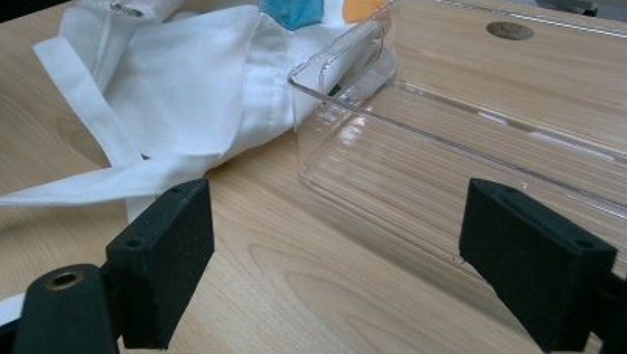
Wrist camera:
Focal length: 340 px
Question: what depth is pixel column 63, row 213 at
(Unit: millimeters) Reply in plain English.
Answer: 220 millimetres.

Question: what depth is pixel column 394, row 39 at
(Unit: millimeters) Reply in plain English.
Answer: 280 millimetres.

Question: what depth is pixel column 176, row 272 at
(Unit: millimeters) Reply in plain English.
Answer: 74 millimetres.

